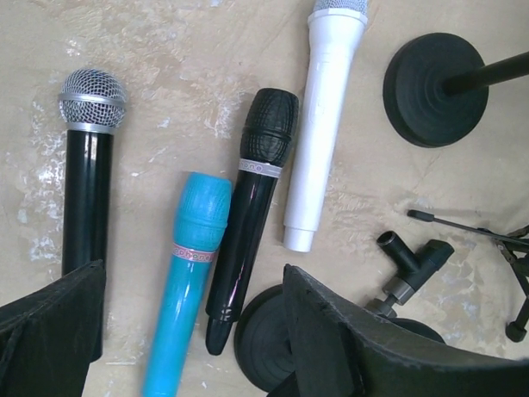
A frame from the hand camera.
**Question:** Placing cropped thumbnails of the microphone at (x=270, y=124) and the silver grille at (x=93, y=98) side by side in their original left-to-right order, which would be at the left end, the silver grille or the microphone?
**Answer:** the silver grille

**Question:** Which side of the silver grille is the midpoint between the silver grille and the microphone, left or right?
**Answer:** right

